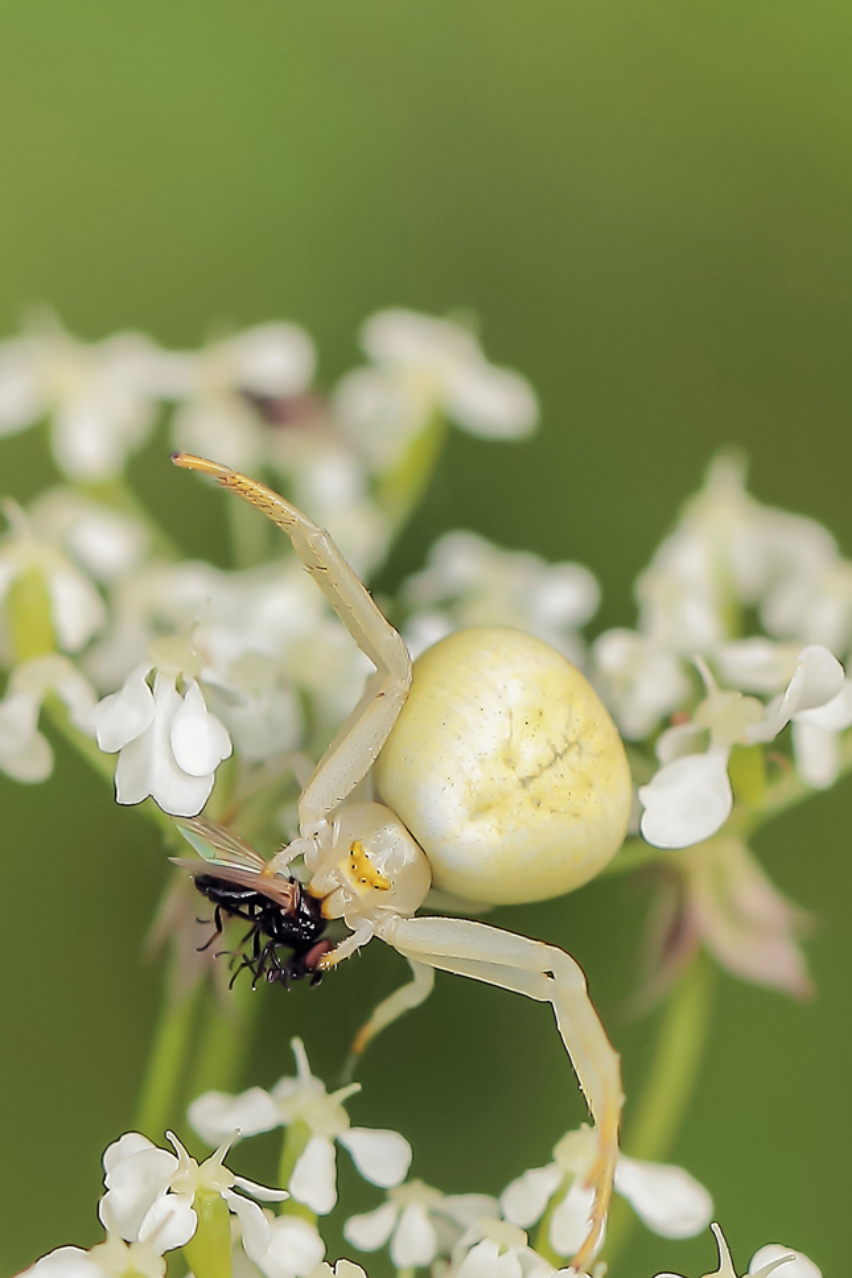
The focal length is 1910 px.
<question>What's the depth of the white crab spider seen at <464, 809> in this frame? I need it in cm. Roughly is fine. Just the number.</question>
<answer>4</answer>
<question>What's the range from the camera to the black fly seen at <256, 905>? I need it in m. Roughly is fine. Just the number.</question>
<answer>0.04</answer>
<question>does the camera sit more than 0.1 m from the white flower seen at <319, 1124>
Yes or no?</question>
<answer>no</answer>
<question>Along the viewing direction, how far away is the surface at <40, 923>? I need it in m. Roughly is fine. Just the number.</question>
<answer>0.05</answer>
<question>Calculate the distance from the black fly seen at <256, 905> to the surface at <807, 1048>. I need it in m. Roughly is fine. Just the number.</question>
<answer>0.02</answer>
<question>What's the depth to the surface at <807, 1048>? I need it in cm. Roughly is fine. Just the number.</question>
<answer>6</answer>
